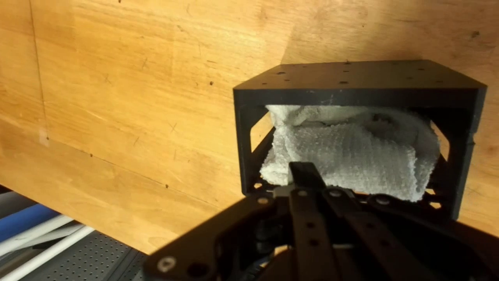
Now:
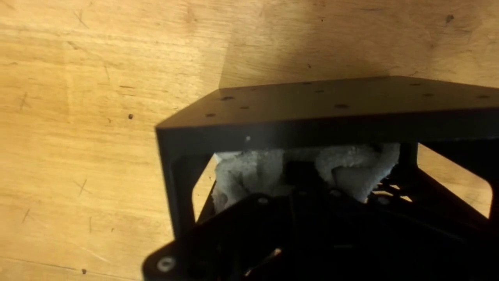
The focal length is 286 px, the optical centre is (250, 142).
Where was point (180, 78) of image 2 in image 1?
[249, 60]
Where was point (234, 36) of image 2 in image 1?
[293, 32]
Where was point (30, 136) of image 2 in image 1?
[145, 88]
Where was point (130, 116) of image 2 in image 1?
[211, 83]
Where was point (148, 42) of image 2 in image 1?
[230, 31]
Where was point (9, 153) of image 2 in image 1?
[131, 97]
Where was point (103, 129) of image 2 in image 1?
[192, 89]
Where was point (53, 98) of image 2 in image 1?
[163, 63]
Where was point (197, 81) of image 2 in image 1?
[261, 63]
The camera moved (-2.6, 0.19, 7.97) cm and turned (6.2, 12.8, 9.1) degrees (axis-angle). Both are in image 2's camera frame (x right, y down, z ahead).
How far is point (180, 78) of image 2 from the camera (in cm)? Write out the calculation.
Match in image 1: (249, 60)
Lens distortion: small
Corrected for the turn = (249, 60) rotated by (-6.2, -12.8, -9.1) degrees = (174, 97)
Shift in y = 97 - 78 = 19 px
Pixels from centre = 97 - 142 = -45 px
Depth = (focal length * move down - pixels from centre * move ahead) / shift = (286 * 0.19 - (-45) * 7.97) / 19 = (54.34 - (-358.65)) / 19 = 412.99 / 19 = 21.7 cm
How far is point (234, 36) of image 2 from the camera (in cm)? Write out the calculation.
Match in image 1: (293, 32)
Lens distortion: small
Corrected for the turn = (293, 32) rotated by (-6.2, -12.8, -9.1) degrees = (214, 66)
Shift in y = 66 - 36 = 30 px
Pixels from centre = 66 - 142 = -76 px
Depth = (focal length * move down - pixels from centre * move ahead) / shift = (286 * 0.19 - (-76) * 7.97) / 30 = (54.34 - (-605.72)) / 30 = 660.06 / 30 = 22.0 cm
